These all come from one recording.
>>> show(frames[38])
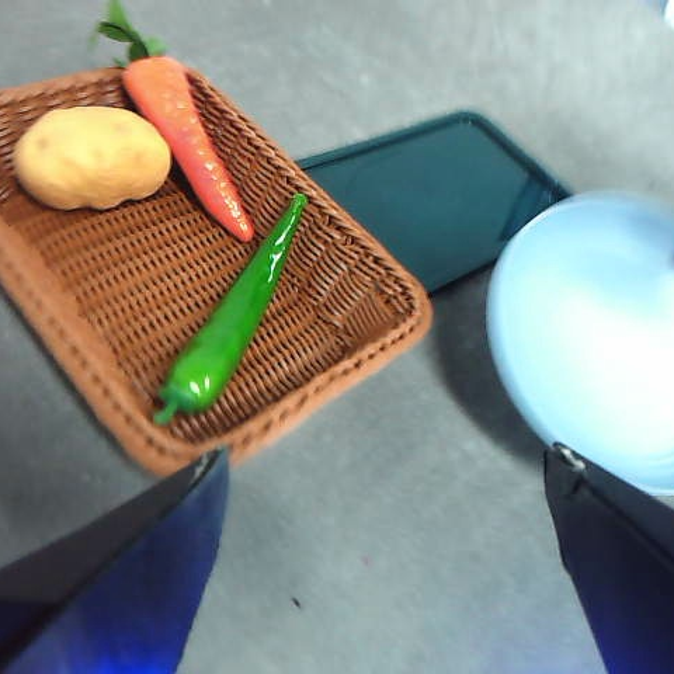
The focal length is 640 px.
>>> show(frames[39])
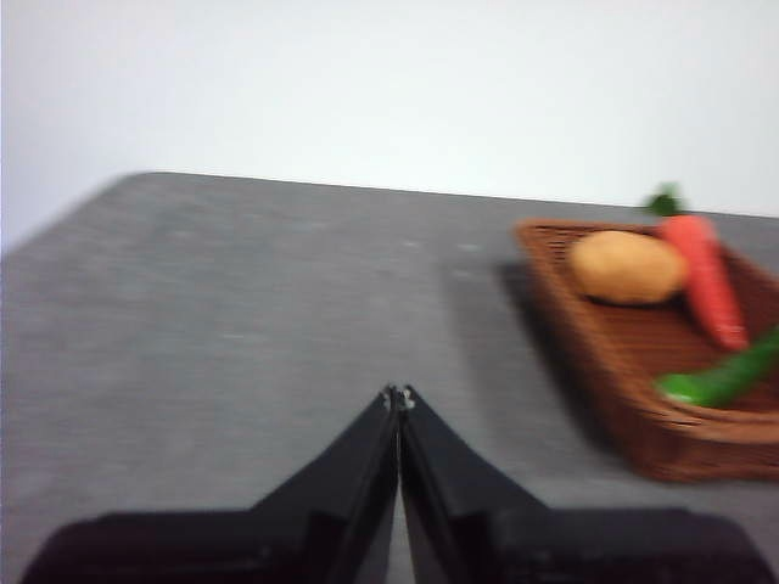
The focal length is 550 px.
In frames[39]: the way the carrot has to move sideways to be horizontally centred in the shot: left.
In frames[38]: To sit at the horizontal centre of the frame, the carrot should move right.
